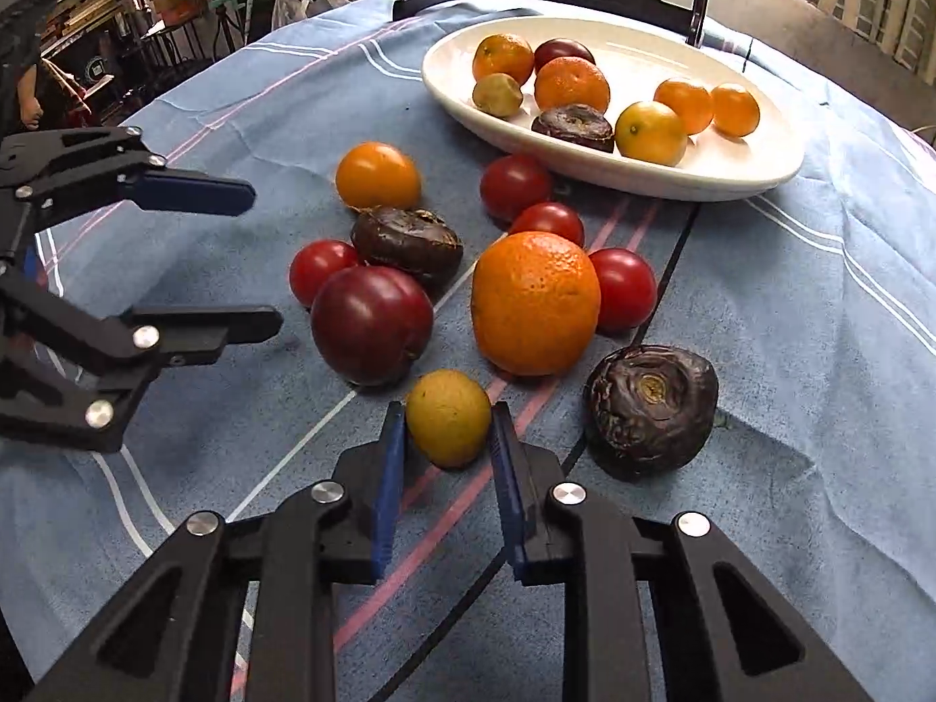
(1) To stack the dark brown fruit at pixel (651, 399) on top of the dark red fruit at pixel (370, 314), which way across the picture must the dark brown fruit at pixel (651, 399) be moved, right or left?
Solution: left
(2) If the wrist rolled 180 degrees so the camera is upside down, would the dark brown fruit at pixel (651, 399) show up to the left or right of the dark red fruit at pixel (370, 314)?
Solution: left
